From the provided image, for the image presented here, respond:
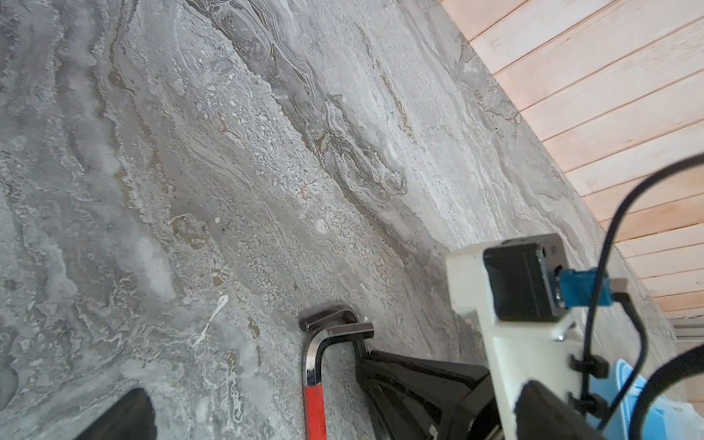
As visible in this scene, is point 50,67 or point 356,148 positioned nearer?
point 50,67

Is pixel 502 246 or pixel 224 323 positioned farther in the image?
pixel 224 323

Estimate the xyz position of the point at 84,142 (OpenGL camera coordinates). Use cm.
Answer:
(-13.7, 3.7, -18.1)

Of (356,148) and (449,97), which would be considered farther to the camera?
(449,97)

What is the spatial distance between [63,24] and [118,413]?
201 millimetres

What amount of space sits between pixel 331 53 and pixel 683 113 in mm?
540

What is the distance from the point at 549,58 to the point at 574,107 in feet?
0.300

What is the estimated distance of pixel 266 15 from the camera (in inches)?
11.10

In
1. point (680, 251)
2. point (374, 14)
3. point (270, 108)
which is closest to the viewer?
point (270, 108)

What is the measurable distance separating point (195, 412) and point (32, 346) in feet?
0.255

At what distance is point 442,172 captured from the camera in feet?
1.288

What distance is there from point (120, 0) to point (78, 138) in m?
0.089

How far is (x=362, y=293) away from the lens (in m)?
0.281

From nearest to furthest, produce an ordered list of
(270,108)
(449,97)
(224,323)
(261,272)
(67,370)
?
(67,370), (224,323), (261,272), (270,108), (449,97)

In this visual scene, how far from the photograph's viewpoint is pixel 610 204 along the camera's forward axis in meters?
0.693

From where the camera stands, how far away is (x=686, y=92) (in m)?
0.526

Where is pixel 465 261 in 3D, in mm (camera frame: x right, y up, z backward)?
(51, -17, -173)

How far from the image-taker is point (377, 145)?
33.4 centimetres

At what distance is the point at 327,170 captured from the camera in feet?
0.939

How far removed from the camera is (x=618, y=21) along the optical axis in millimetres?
485

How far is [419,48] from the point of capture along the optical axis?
1.400ft

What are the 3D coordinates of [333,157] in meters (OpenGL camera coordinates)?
(-0.016, 0.047, -0.294)

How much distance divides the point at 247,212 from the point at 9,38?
0.470 ft
